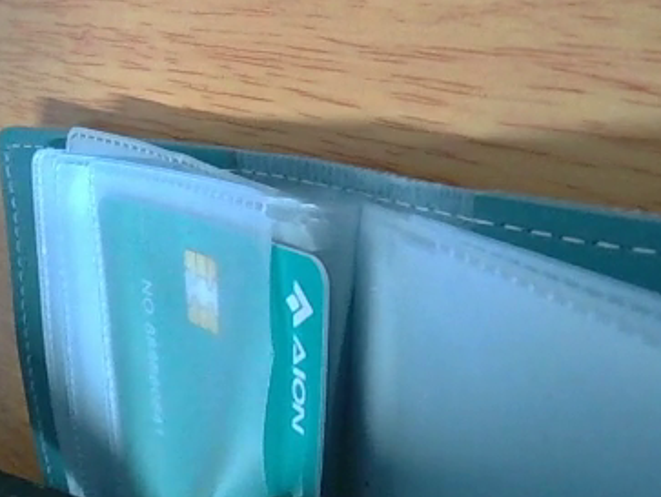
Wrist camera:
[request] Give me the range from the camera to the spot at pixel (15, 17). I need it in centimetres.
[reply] Around 13.9 cm
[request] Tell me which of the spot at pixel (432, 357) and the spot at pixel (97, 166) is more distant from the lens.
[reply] The spot at pixel (97, 166)
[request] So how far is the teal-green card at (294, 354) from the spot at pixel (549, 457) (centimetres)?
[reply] Around 3.2 cm
